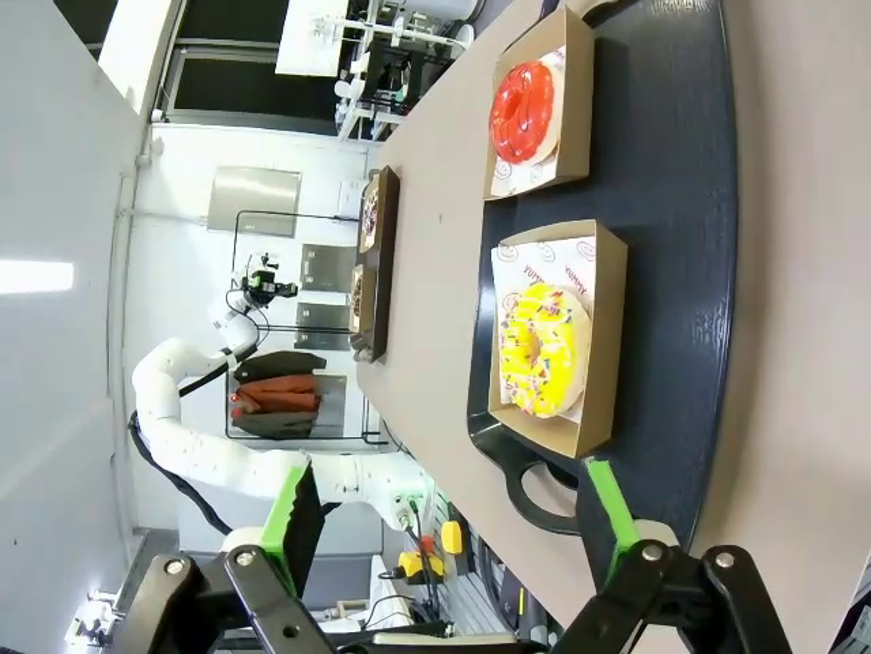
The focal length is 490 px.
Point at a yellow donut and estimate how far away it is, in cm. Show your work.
Pixel: (546, 333)
Endpoints: (534, 415), (551, 286)
Size in the image = sqrt((551 - 534)^2 + (415 - 286)^2) = 130 px
Physical size ≈ 8.9 cm
Depth = focal length * physical size / size in the image = 490 * 8.9 / 130 = 33.5 cm
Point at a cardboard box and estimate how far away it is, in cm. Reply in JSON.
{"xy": [564, 436], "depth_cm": 33.6}
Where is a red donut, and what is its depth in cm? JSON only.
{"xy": [527, 102], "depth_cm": 35.8}
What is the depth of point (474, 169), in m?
0.567
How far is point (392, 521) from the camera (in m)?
1.078
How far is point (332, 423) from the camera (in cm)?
441.4
